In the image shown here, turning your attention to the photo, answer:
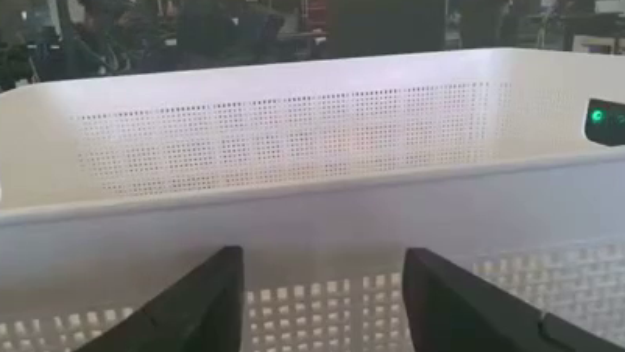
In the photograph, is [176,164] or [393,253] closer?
[393,253]

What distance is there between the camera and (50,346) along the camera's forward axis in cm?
10.7

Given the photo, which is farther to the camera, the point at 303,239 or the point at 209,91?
the point at 209,91

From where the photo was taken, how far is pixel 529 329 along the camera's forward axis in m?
0.070

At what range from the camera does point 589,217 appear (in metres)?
0.126

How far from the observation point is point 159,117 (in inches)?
14.46

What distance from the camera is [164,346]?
0.062 metres

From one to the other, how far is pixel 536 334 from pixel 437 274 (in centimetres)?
2.2

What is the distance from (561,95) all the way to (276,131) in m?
0.209

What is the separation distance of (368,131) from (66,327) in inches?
12.83

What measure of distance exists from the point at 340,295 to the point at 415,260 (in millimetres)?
26

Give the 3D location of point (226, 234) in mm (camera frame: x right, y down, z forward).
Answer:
(-19, 13, 108)

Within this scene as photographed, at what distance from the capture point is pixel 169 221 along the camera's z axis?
105 millimetres

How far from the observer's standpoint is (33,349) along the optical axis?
107 millimetres

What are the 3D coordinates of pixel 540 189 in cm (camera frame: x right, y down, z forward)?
(5.3, 0.3, 12.1)

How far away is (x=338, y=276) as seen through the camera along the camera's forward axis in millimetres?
117

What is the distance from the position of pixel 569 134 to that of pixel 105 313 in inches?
13.68

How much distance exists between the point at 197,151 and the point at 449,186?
0.948 ft

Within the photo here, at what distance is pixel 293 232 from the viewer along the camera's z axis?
111mm

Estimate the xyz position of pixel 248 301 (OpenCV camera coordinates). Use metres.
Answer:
(-0.015, 0.029, 0.114)
